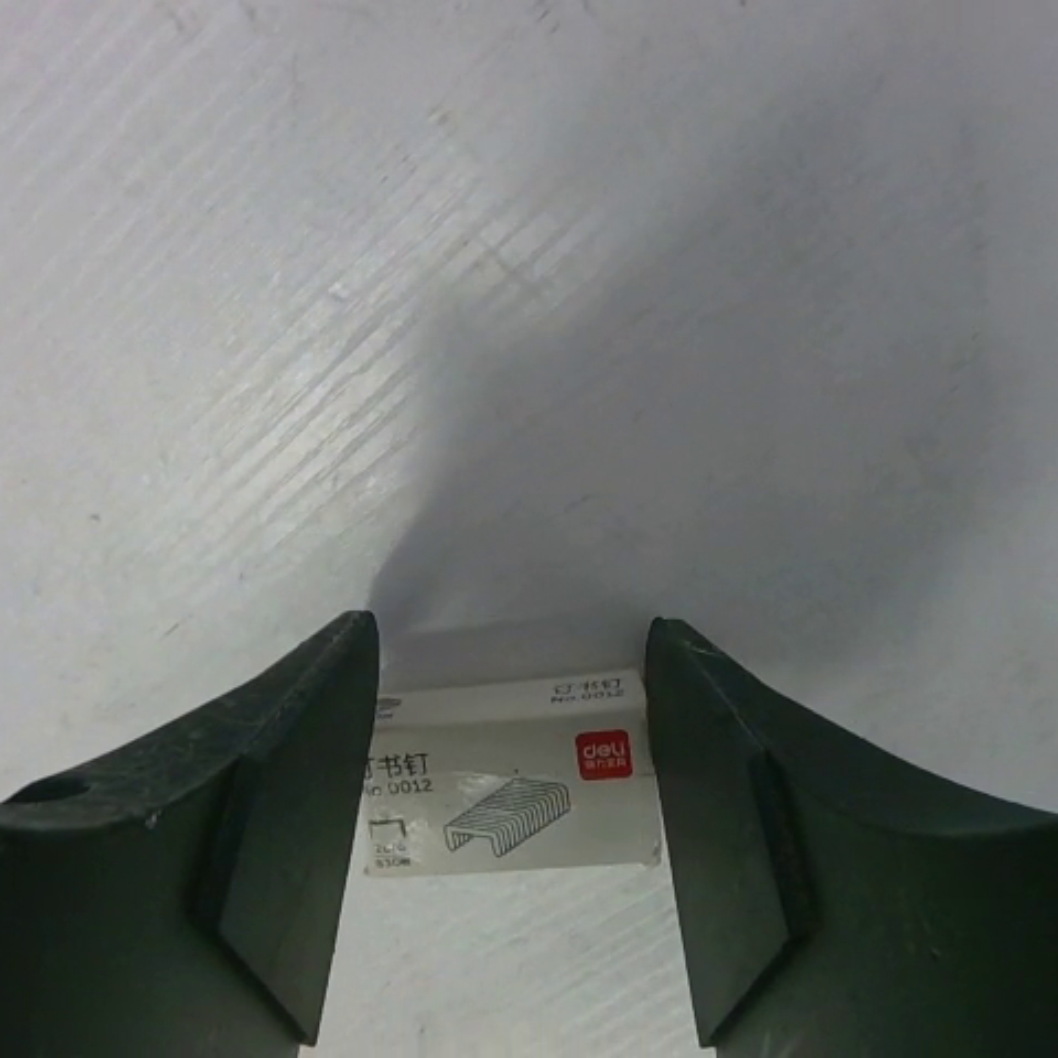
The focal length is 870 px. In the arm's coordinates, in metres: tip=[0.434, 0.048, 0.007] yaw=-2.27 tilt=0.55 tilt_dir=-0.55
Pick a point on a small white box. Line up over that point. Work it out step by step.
Small white box: pixel (499, 776)
Spot straight below the gripper: (510, 633)
Offset right in the image ≈ 0.000 m
Offset up in the image ≈ -0.017 m
Image right, in the arm's axes = (cos(yaw), sin(yaw)) = (cos(-2.27), sin(-2.27)) = (-0.644, -0.765)
Image up, in the arm's axes = (-sin(yaw), cos(yaw)) = (0.765, -0.644)
Move = offset right × image right + offset up × image up = 0.000 × (-0.644, -0.765) + (-0.017) × (0.765, -0.644) = (-0.013, 0.011) m
Goal = tip + move = (0.434, 0.048) + (-0.013, 0.011) = (0.421, 0.059) m
Distance to move = √((-0.013)² + 0.011²) = 0.017 m
Lined up to begin with (within 0.02 m)? 0.017 < 0.02, so yes
